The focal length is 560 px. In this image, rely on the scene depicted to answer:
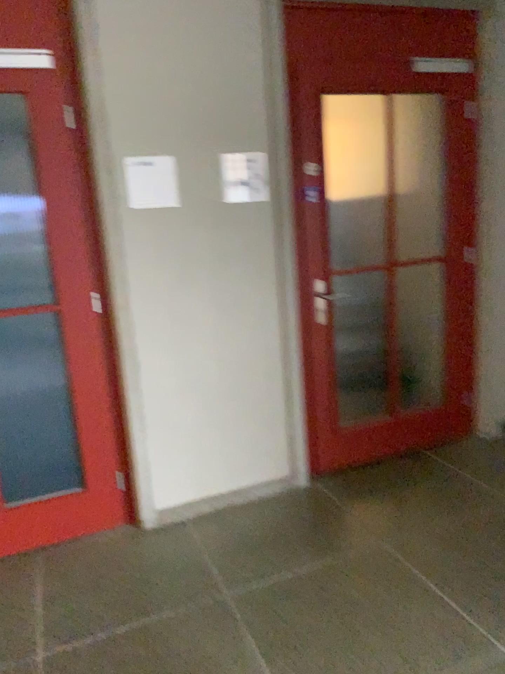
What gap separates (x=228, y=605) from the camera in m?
2.07

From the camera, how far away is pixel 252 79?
2545 mm

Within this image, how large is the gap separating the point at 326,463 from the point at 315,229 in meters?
1.28

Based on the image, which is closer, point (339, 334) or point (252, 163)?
point (252, 163)

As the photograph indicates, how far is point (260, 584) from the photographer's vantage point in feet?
7.15

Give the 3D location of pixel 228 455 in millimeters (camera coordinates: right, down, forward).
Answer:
(-115, 640, 2832)

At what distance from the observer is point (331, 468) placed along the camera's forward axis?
3.10 m

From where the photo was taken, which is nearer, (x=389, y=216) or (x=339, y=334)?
(x=339, y=334)

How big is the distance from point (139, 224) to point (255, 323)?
735 mm

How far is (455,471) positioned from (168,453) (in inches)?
60.4

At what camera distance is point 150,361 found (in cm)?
259

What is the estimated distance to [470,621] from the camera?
1.92 m

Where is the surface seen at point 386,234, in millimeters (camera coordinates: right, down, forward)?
(837, -589, 3445)

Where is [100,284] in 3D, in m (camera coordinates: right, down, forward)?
(-0.68, -0.20, 2.51)

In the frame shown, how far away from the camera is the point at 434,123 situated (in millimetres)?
3227

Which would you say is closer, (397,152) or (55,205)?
(55,205)

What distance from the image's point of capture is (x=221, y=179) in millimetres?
2562

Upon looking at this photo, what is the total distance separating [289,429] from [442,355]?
3.40ft

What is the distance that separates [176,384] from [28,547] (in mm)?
1004

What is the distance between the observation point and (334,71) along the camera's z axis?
9.02 ft

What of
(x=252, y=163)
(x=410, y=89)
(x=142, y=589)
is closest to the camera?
(x=142, y=589)

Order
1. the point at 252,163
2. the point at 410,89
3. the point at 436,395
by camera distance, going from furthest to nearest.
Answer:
the point at 436,395, the point at 410,89, the point at 252,163

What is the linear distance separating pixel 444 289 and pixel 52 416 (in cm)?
219
